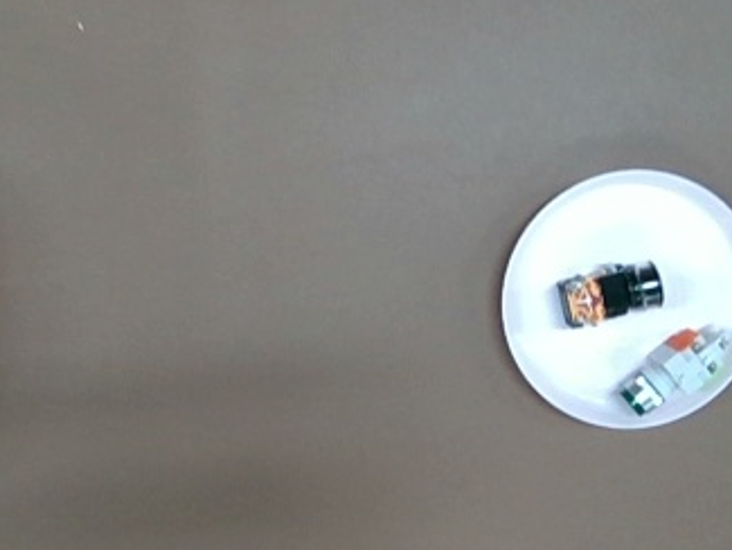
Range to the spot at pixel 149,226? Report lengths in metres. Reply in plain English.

From the viewpoint of this photo, the spot at pixel 149,226 is 0.643 metres away.

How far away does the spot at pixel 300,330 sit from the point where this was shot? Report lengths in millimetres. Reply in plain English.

The camera sees the spot at pixel 300,330 at a depth of 648 millimetres.

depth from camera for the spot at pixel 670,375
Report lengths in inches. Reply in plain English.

The spot at pixel 670,375 lies at roughly 24.4 inches from the camera.

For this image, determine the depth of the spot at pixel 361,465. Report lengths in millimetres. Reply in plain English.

The distance from the camera to the spot at pixel 361,465 is 655 millimetres.

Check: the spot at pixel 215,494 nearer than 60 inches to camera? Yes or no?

Yes

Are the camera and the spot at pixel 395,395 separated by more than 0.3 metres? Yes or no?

Yes

